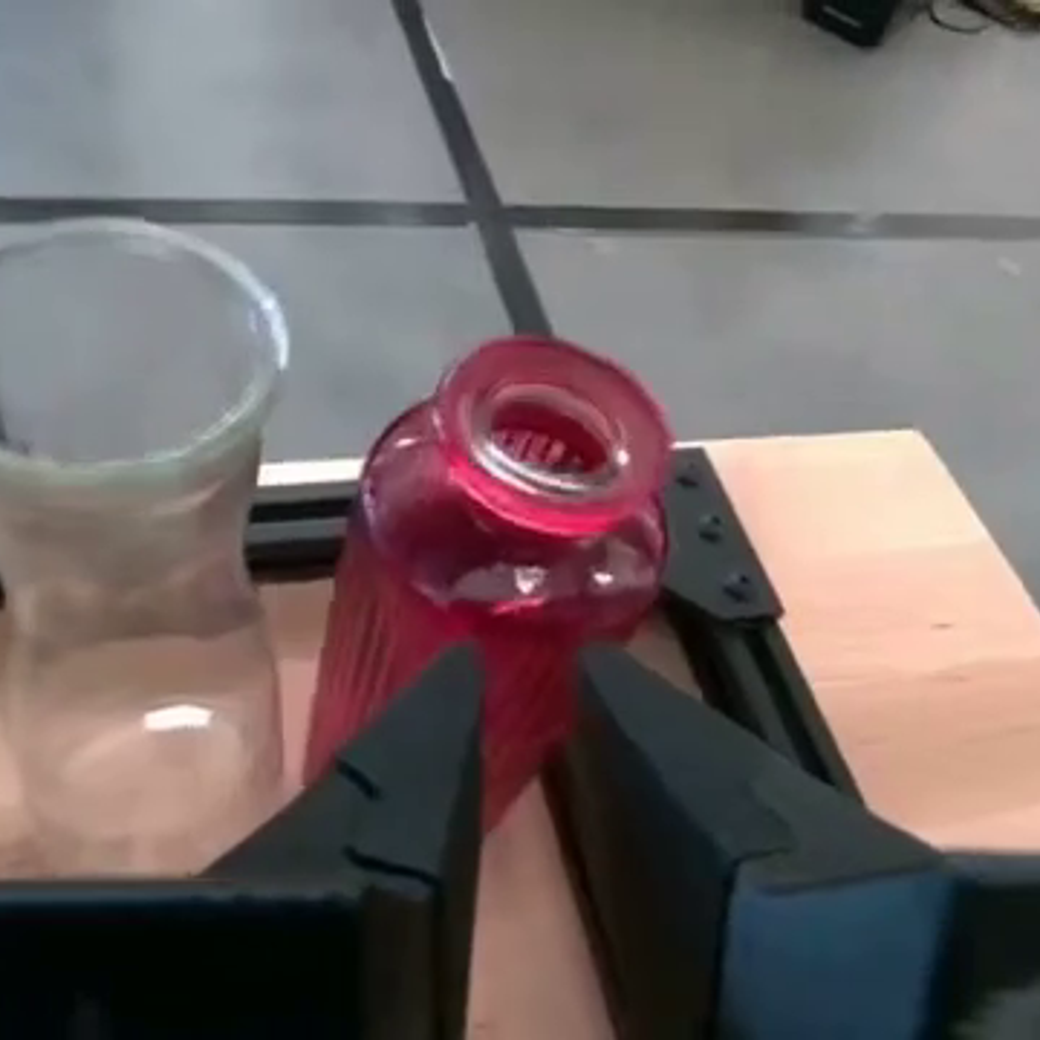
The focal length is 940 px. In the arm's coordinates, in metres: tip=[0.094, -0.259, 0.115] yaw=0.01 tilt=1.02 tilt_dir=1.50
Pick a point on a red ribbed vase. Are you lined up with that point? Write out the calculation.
Red ribbed vase: at (492, 550)
Spot straight below the gripper: (406, 952)
Offset right in the picture ≈ -0.002 m
Offset up in the picture ≈ 0.026 m
Picture right, in the arm's axes = (cos(yaw), sin(yaw)) = (cos(0.01), sin(0.01)) = (1.000, 0.010)
Picture up, in the arm's axes = (-sin(yaw), cos(yaw)) = (-0.010, 1.000)
Move = offset right × picture right + offset up × picture up = -0.002 × (1.000, 0.010) + 0.026 × (-0.010, 1.000) = (-0.002, 0.026) m
Target = tip + move = (0.094, -0.259) + (-0.002, 0.026) = (0.092, -0.233) m
Distance to move = √((-0.002)² + 0.026²) = 0.026 m
Lined up (within 0.02 m)? 0.026 ≥ 0.02, so no
